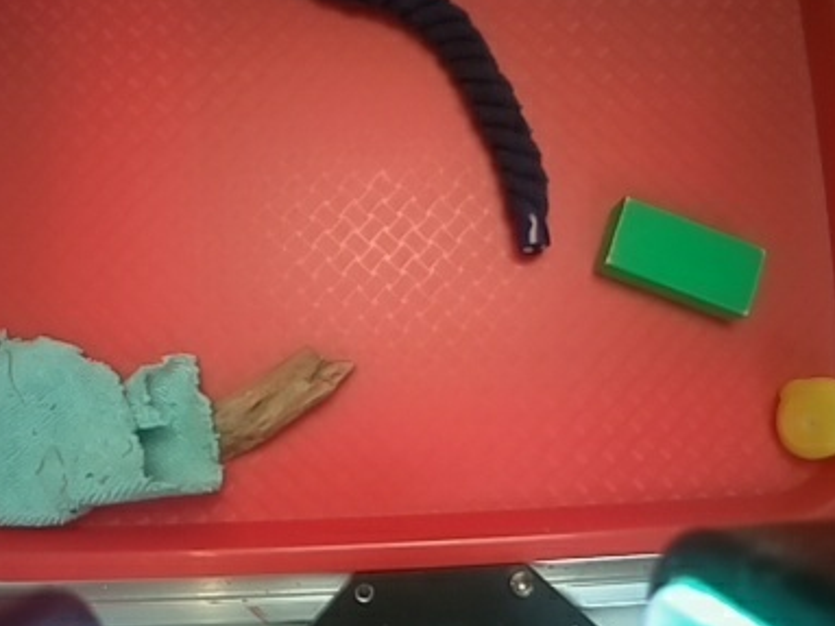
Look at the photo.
To grasp the green block at pixel (683, 256), the gripper must open about four centimetres.
The tray at pixel (168, 136) and the green block at pixel (683, 256) are twenty-three centimetres apart.
Taking its longest dimension, the green block at pixel (683, 256) measures about seven centimetres.
